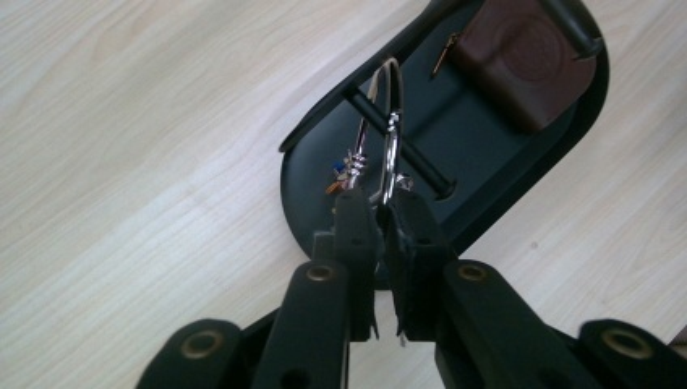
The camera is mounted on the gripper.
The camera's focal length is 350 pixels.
depth check: pixel (525, 349) vs the tray at (486, 138), which is farther
=> the tray at (486, 138)
What distance separates pixel (172, 282) from the camera?
=> 10.2 inches
please estimate depth for pixel (588, 310)
=> 11.9 inches
